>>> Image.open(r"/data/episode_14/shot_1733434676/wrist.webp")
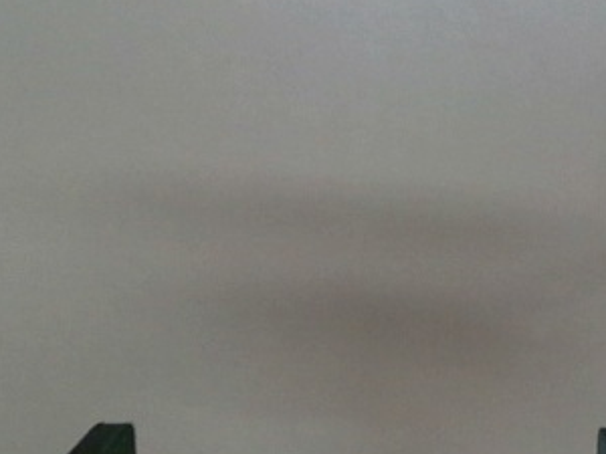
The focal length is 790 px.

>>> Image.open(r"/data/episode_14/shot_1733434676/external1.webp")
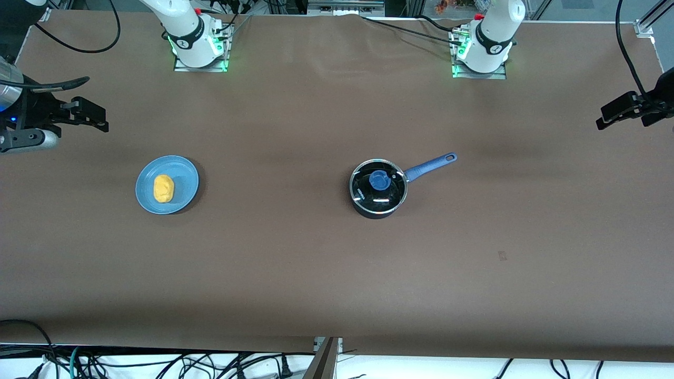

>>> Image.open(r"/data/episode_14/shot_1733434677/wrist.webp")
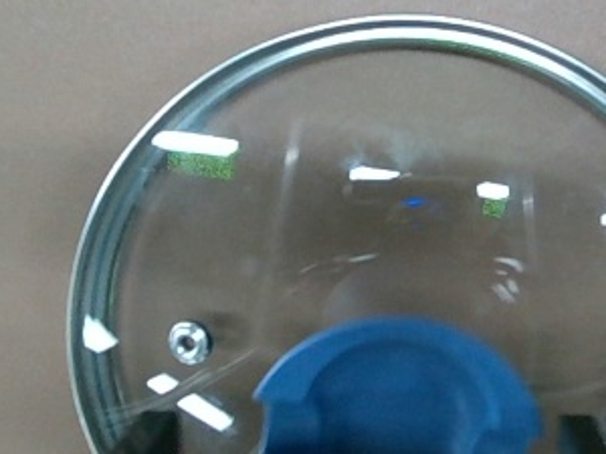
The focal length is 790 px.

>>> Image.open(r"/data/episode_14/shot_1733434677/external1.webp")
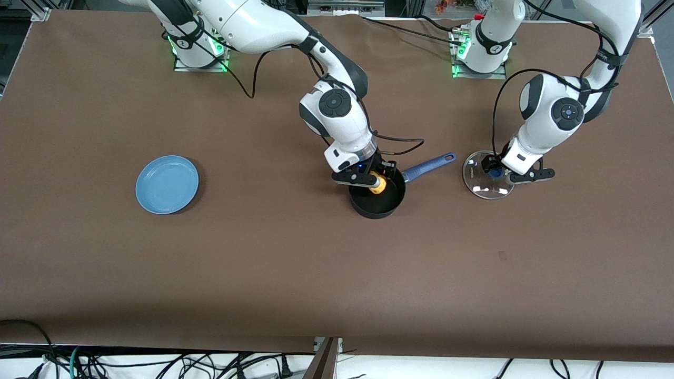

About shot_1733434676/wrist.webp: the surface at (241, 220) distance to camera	24 inches
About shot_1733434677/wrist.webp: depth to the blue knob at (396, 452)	6 inches
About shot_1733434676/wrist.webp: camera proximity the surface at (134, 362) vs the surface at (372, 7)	the surface at (372, 7)
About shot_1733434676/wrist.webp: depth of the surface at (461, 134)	23 inches
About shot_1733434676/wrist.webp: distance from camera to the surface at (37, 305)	26 inches
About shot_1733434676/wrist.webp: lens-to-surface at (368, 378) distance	25 inches
